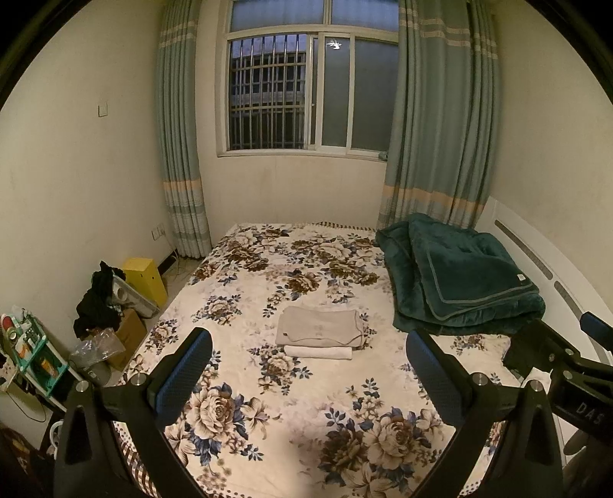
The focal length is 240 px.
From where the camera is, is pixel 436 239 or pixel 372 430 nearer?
pixel 372 430

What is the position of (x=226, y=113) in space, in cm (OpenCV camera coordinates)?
(-68.6, -122.9, 163.2)

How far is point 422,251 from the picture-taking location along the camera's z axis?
0.917 meters

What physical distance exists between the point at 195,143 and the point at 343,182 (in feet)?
4.177

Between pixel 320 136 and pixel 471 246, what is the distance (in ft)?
4.425

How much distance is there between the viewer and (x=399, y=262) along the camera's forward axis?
107.9cm

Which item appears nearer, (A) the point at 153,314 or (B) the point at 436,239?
(B) the point at 436,239

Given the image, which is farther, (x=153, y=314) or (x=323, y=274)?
(x=153, y=314)

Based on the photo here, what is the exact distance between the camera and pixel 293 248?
1.421 m

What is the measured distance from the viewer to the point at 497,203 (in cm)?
125.6

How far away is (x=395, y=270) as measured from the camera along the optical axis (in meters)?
1.068

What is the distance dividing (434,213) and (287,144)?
132.5 centimetres

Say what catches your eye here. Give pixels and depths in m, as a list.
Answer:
- green blanket [459,276]: 0.810 m
- flowered bed [245,452]: 0.480 m

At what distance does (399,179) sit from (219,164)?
146.4 centimetres

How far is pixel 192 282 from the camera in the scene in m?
1.140

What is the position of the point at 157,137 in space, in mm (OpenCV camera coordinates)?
(-1309, -1054, 1543)

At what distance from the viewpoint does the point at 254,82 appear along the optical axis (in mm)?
1501

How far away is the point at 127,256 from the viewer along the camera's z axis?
1493 millimetres
